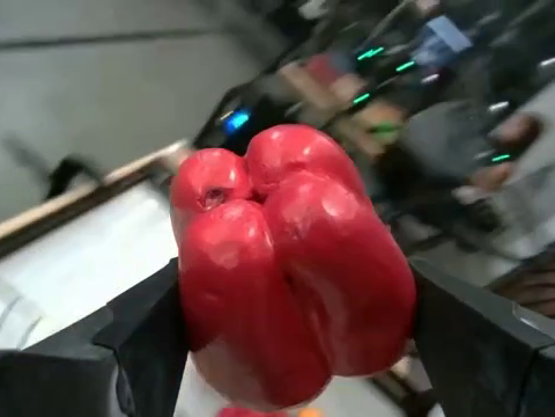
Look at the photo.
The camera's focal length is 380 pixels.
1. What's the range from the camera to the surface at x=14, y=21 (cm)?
217.0
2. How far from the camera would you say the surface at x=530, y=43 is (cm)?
398.6
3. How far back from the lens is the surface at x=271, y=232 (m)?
0.083
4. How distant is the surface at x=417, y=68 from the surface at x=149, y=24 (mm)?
2446
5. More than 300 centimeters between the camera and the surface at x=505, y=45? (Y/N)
Y
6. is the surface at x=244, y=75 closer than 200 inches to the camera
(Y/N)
Y
